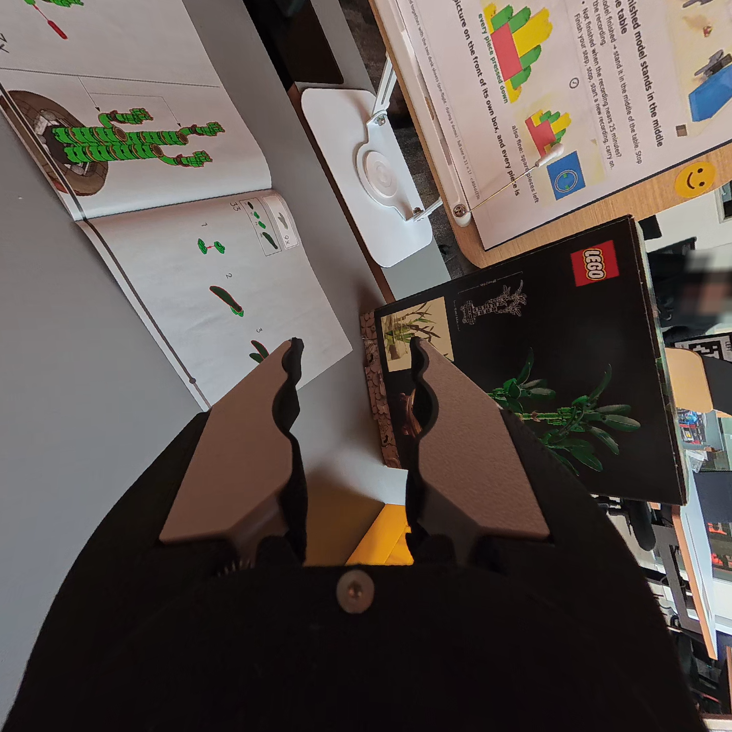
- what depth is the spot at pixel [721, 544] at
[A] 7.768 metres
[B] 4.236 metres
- [B] 4.236 metres
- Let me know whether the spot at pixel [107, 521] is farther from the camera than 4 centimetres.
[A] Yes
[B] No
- [A] Yes
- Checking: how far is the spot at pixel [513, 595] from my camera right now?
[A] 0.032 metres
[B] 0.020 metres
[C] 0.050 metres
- [C] 0.050 metres
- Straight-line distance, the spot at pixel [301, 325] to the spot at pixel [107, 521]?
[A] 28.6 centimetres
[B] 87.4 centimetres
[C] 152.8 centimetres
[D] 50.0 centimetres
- [A] 28.6 centimetres
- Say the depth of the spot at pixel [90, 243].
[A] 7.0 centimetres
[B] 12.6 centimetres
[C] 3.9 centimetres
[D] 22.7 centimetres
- [D] 22.7 centimetres
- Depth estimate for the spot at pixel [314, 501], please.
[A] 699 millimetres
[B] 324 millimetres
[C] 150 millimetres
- [B] 324 millimetres
